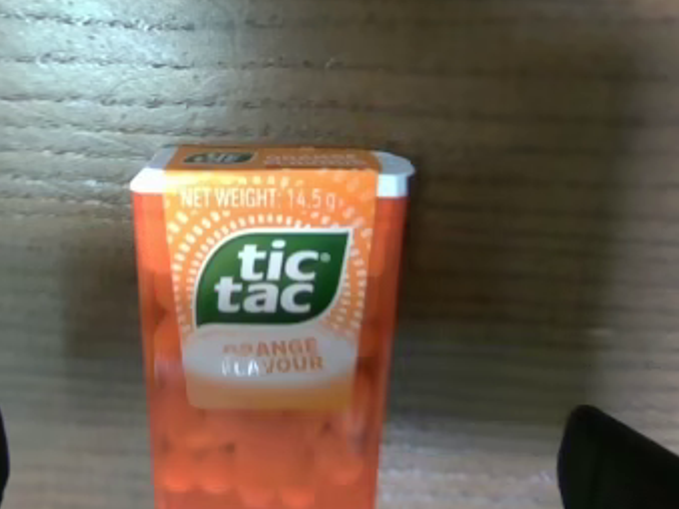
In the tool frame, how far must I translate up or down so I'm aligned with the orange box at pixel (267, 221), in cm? up by 3.4
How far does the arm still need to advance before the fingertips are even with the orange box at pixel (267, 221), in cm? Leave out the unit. 0.7
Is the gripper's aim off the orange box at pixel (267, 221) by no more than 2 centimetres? no
